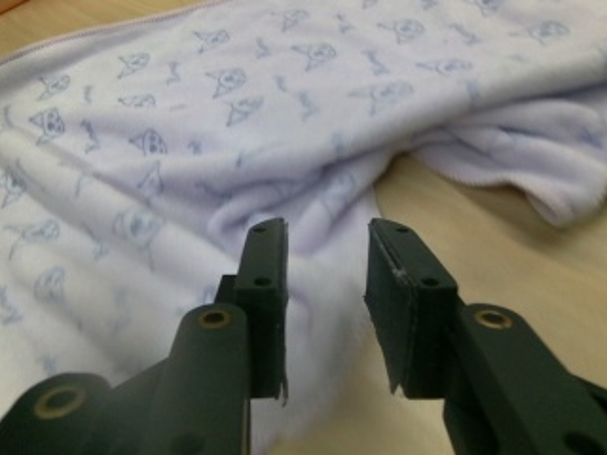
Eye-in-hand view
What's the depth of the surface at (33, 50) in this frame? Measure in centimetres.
31.4 cm.
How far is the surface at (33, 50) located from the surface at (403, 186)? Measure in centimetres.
30.8 cm.
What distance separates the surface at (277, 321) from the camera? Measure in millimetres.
76 mm.
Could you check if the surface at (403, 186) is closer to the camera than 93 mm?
No.
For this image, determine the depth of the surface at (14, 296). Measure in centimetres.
17.5 cm.
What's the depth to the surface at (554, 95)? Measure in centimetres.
20.5 cm.
